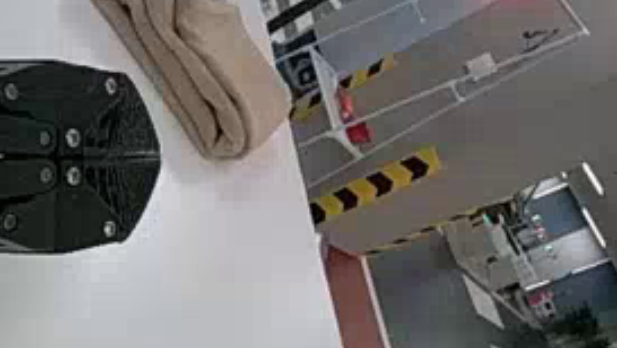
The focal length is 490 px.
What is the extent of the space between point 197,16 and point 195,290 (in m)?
0.238

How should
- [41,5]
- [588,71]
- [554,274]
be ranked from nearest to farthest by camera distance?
1. [41,5]
2. [588,71]
3. [554,274]

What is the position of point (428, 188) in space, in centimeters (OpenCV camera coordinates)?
(61.4, 7.4, 250.4)

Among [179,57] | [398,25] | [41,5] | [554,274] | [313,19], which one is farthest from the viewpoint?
[554,274]

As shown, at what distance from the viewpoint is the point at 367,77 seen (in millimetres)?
2665

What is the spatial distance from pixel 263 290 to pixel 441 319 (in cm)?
439.3

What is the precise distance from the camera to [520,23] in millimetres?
2302

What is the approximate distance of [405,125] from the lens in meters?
2.418

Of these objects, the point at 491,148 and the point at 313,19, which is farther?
the point at 313,19

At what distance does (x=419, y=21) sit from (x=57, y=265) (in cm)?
258.0

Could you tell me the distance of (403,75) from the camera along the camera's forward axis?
2549 millimetres

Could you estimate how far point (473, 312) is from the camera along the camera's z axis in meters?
6.178

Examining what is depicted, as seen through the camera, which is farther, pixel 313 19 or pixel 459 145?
pixel 313 19

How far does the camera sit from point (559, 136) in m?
2.343

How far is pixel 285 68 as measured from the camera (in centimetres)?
302.6

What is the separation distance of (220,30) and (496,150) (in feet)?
6.816

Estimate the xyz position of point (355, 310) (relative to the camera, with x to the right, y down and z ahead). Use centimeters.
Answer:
(26.8, 76.8, 278.6)

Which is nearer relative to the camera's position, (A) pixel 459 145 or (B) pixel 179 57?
(B) pixel 179 57

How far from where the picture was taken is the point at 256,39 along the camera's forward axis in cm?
73.6

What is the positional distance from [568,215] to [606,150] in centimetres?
1061.4

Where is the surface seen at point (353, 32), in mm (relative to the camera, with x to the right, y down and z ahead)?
(263, -821, 2811)

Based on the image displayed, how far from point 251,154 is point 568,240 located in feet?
43.253

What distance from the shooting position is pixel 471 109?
227.3cm
